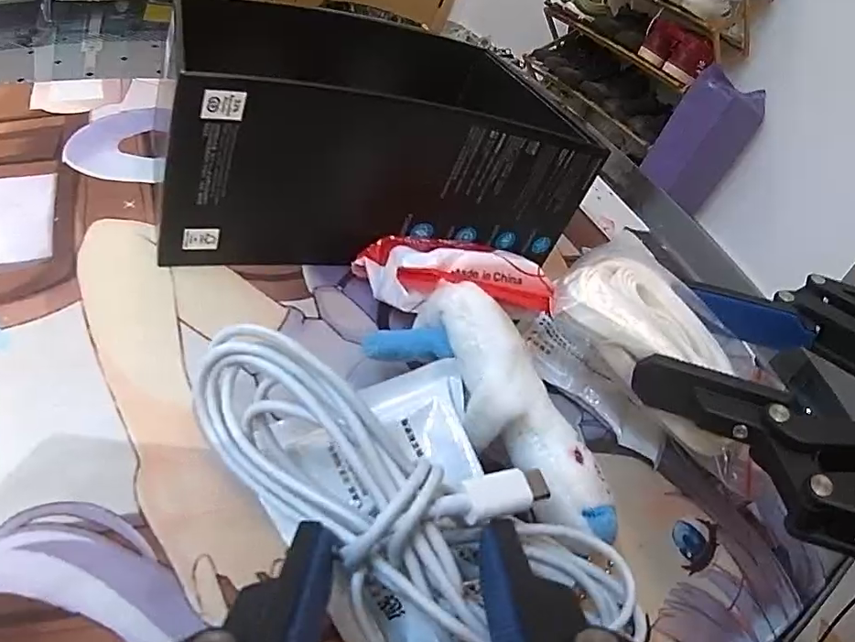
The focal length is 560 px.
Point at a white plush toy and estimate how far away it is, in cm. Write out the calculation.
Location: (459, 322)
Edges: (417, 313), (613, 503)
Span in pixels = sqrt((613 - 417)^2 + (503 - 313)^2) = 273 px
Actual span ≈ 8.0 cm
Distance from the camera = focal length * actual span / span in pixels = 560 * 8.0 / 273 = 16.4 cm
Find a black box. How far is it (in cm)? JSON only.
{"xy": [321, 132], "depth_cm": 16.7}
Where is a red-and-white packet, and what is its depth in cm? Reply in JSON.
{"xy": [403, 272], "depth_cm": 17.2}
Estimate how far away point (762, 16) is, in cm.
116.7
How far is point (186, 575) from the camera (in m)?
0.125
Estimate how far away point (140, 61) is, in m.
1.233
